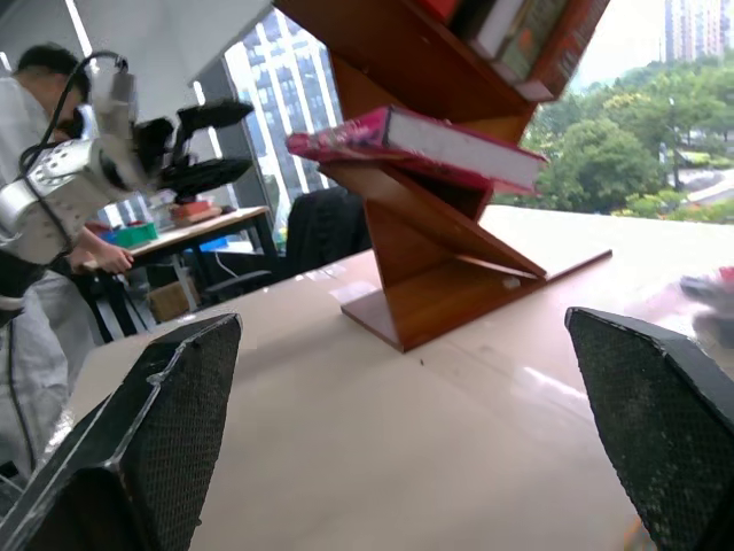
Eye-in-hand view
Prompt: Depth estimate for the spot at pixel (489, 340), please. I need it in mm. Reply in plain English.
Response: From where the picture was taken, the spot at pixel (489, 340) is about 427 millimeters away.

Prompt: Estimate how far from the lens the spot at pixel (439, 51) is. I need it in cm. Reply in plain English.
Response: Along the camera's viewing axis, the spot at pixel (439, 51) is 40.9 centimeters out.

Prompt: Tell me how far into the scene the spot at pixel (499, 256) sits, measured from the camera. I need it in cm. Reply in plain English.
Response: The z-distance from the camera to the spot at pixel (499, 256) is 51.4 centimeters.

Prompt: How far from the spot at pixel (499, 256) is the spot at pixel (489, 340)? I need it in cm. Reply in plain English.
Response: As the crow flies, the spot at pixel (489, 340) to the spot at pixel (499, 256) is 12.6 centimeters.

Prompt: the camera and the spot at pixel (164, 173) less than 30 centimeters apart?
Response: no

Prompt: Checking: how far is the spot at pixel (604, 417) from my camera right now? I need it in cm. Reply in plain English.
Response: The spot at pixel (604, 417) sits 8.7 centimeters from the camera.

